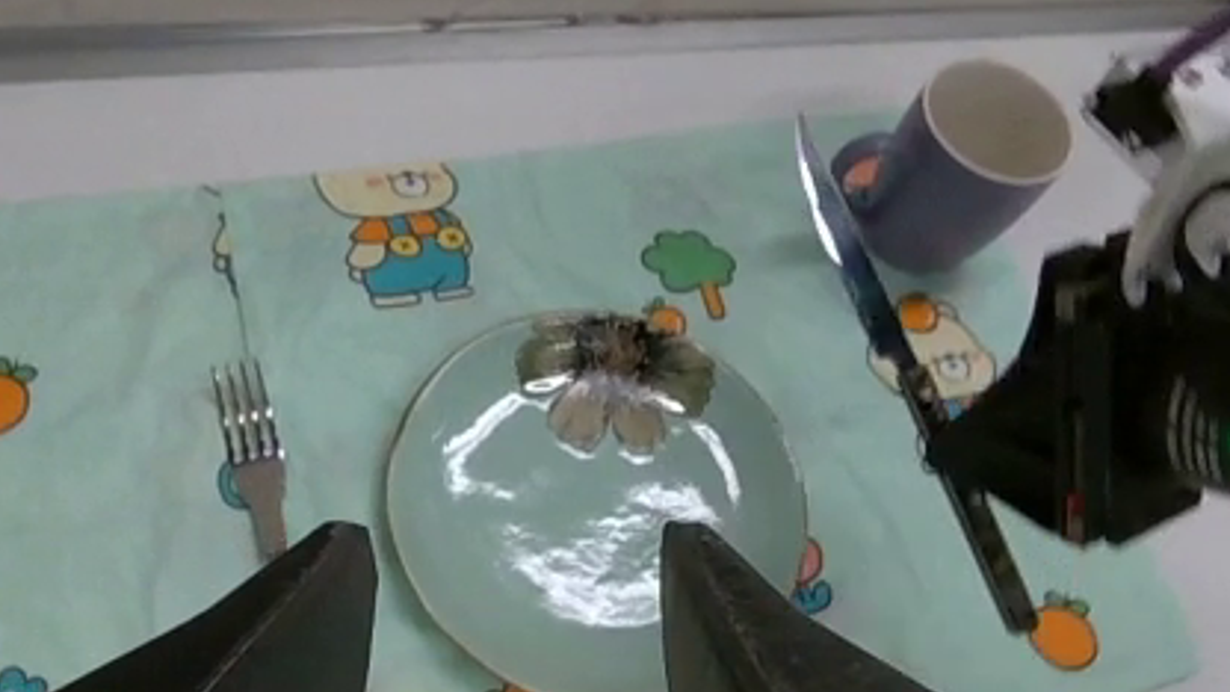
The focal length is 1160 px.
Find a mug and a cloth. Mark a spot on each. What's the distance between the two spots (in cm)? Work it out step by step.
Mug: pixel (938, 184), depth ≈ 58.1 cm
Cloth: pixel (104, 303), depth ≈ 55.2 cm
Offset across the image ≈ 41.3 cm
Depth offset = 58.1 - 55.2 = 2.9 cm
Total distance = sqrt(offset across the image^2 + depth offset^2) = sqrt(41.3^2 + 2.9^2) = 41.4 cm
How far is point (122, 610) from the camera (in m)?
0.494
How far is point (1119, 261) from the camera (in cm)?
36.1
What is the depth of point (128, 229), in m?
0.572
